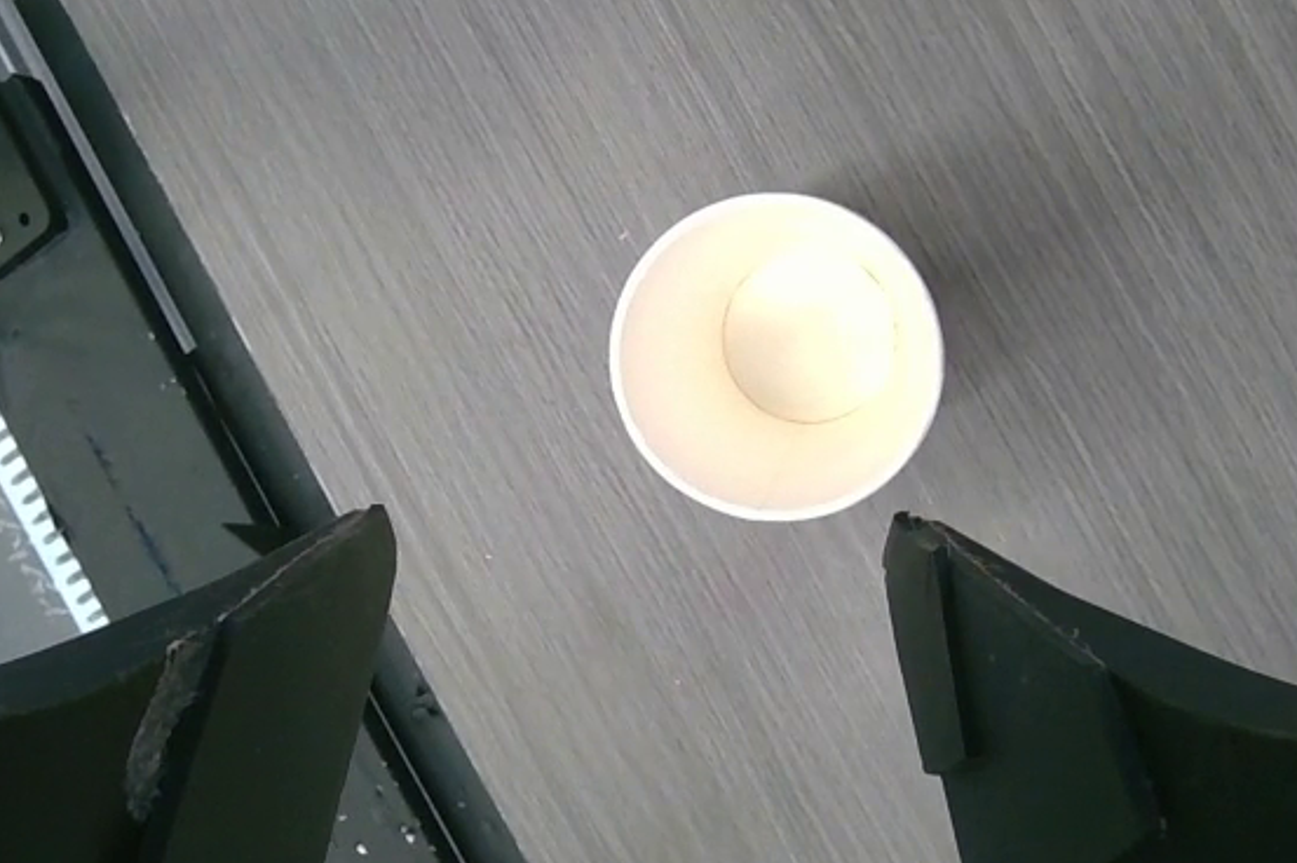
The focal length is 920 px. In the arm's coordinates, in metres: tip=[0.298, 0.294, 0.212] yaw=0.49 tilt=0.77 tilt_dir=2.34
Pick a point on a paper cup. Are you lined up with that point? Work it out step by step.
Paper cup: pixel (777, 364)
Spot straight below the gripper: (790, 406)
Error right in the picture ≈ -0.006 m
Error up in the picture ≈ 0.014 m
Picture right, in the arm's axes = (cos(yaw), sin(yaw)) = (cos(0.49), sin(0.49)) = (0.882, 0.471)
Picture up, in the arm's axes = (-sin(yaw), cos(yaw)) = (-0.471, 0.882)
Move = error right × picture right + error up × picture up = -0.006 × (0.882, 0.471) + 0.014 × (-0.471, 0.882) = (-0.012, 0.010) m
New position = tip + move = (0.298, 0.294) + (-0.012, 0.010) = (0.286, 0.304) m
Length of the move = √((-0.012)² + 0.010²) = 0.016 m
Lined up (within 0.02 m)? 0.016 < 0.02, so yes
